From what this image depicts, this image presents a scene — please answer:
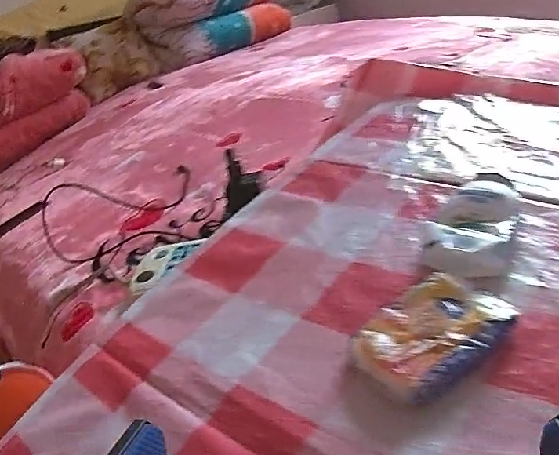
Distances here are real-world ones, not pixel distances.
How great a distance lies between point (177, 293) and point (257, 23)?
6.397 feet

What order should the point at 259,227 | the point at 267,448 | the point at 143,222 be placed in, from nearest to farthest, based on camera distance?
the point at 267,448 < the point at 259,227 < the point at 143,222

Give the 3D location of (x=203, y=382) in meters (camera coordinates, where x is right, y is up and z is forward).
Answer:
(-0.044, -0.083, 0.255)

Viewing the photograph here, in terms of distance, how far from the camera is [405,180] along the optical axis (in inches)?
14.74

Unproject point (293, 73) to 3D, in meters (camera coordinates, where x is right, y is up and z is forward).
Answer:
(0.028, 0.410, 1.244)

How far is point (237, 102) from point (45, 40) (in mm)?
1339

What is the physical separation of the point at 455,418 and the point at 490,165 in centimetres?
23.7

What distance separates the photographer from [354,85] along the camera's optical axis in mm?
564

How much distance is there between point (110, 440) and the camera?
0.776 feet

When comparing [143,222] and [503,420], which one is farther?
[143,222]

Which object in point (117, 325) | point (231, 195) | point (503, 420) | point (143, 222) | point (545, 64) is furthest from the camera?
point (545, 64)

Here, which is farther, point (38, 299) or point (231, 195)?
point (38, 299)

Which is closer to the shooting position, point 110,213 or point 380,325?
point 380,325

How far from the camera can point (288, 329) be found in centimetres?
27.2

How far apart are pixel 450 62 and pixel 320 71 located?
32.6 centimetres

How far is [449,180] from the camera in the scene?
0.359m

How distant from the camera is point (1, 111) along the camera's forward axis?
4.627 ft

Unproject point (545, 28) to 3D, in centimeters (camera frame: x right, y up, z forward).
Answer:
(79.4, 65.7, 126.2)

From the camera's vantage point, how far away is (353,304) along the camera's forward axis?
0.273m

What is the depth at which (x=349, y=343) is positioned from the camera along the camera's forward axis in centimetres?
24.9

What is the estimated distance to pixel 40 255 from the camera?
73.0cm

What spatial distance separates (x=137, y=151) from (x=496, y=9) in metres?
2.189

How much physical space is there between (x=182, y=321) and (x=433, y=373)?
0.552 ft
